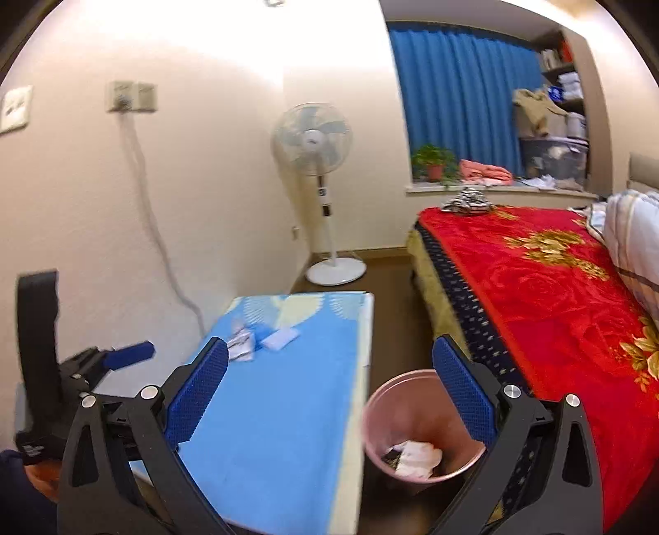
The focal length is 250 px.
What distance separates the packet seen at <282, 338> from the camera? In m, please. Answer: 0.630m
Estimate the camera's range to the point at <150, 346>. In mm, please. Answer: 197mm
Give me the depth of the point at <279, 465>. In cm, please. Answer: 31.8cm
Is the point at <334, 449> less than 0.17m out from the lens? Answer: no
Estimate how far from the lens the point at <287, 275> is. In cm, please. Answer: 140.8cm
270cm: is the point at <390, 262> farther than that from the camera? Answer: no
